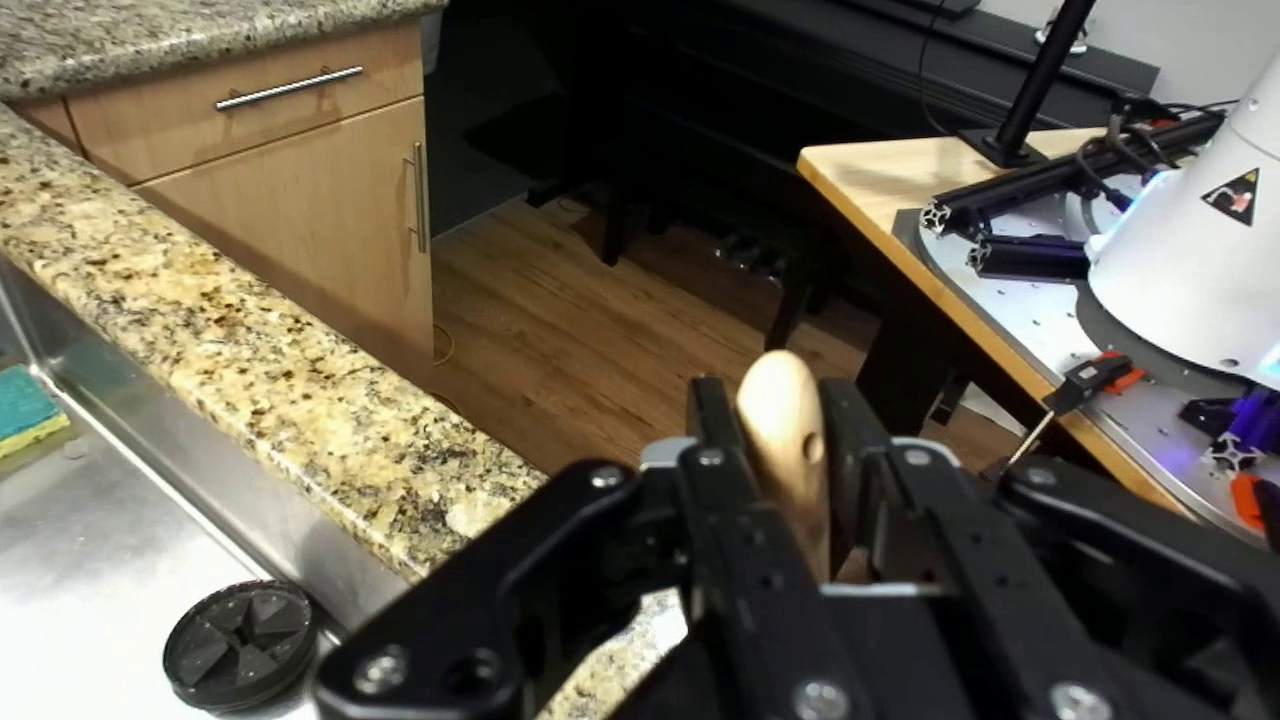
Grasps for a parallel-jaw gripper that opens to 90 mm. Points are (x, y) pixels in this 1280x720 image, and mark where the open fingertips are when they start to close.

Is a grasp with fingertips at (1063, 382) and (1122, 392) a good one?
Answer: No

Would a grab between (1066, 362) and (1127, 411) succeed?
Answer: Yes

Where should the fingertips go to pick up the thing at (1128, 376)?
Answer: [[1050, 371], [1120, 411]]

